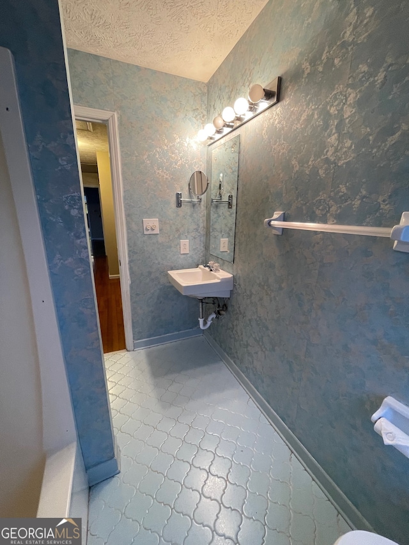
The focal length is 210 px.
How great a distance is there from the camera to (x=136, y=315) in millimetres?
2064

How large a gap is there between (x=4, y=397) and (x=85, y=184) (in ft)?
21.4

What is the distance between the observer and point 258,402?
4.96ft

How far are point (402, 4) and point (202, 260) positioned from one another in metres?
1.79

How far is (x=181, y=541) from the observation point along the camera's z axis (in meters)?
0.89

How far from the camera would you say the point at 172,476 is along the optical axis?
1.11 metres

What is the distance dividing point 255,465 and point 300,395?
45 cm

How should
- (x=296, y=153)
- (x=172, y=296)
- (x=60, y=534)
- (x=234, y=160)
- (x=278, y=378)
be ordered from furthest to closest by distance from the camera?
(x=172, y=296)
(x=234, y=160)
(x=278, y=378)
(x=296, y=153)
(x=60, y=534)

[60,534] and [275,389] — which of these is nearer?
[60,534]

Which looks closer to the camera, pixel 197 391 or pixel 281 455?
pixel 281 455

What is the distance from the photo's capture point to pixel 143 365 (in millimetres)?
1930

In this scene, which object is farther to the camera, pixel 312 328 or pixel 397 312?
pixel 312 328

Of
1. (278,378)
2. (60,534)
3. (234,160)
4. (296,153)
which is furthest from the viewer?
(234,160)

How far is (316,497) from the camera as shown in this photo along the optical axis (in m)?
1.04

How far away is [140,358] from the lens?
2.03 metres

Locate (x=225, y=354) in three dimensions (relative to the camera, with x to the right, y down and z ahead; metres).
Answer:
(0.19, 0.75, 1.95)

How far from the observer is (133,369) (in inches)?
74.0

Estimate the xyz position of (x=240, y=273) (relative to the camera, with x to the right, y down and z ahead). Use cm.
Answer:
(27, 0, 162)

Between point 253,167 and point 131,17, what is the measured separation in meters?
1.09

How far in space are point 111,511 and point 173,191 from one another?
2038mm

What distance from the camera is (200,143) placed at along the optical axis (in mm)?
1894

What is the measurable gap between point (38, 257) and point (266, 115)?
135 cm

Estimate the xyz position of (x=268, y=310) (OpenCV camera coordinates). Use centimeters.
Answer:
(40, 24, 134)
